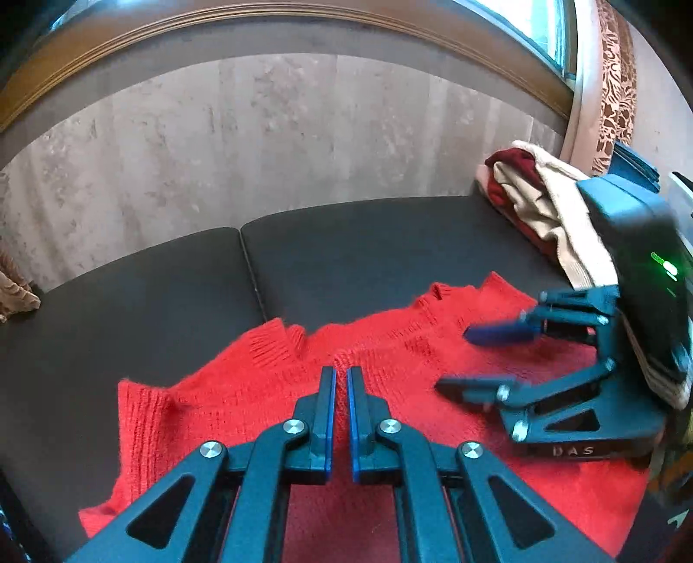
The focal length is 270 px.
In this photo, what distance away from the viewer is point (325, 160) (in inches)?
14.74

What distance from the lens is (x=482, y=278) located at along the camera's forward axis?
28.3 cm

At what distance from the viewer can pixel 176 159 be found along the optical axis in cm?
27.9

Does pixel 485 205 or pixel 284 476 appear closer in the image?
pixel 284 476

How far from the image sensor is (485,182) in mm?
455

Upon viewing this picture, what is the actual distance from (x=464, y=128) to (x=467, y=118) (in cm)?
2.5

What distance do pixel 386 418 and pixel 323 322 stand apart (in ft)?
0.476

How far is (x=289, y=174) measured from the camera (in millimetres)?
367

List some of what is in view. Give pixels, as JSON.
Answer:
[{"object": "knitted sweater", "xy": [269, 390]}]

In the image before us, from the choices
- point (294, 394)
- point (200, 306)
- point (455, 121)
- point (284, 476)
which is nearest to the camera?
point (284, 476)

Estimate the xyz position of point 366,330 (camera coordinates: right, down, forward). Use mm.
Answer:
(17, 22, 187)

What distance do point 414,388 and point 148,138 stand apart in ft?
1.383

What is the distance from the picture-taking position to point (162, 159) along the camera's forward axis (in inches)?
10.65

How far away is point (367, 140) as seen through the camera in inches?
14.76

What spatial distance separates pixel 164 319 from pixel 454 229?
39.1cm

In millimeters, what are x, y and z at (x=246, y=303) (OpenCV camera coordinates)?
(-90, 5, 240)

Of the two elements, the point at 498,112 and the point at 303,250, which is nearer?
the point at 303,250

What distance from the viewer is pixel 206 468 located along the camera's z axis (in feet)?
0.184
